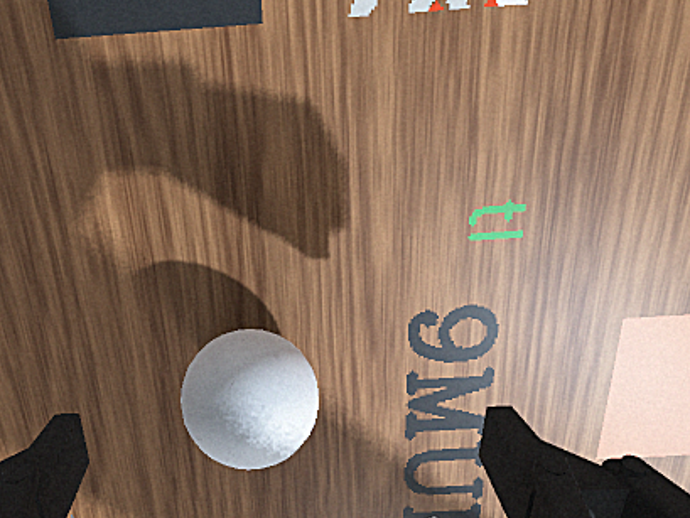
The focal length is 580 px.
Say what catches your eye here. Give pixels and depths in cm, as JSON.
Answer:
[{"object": "ball", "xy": [250, 399], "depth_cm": 14.5}]

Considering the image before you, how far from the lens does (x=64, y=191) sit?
156mm

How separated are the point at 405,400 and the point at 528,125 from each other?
9.3 cm

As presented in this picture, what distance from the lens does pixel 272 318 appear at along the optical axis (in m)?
0.177

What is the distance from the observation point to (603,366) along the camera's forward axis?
19.8 cm

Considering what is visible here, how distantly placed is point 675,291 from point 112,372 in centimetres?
17.8

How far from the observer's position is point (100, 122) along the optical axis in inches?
5.92

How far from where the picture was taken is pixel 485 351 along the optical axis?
0.191 meters

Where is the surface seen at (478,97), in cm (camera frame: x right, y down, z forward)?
(3.4, -4.3, 16.1)

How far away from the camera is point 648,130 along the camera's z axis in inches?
6.71

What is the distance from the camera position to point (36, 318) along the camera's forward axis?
0.168 m

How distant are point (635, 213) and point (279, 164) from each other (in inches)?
4.08

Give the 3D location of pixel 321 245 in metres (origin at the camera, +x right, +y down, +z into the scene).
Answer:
(-0.008, -0.004, 0.171)

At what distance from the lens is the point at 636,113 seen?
0.168 metres

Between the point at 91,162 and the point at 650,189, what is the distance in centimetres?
15.8
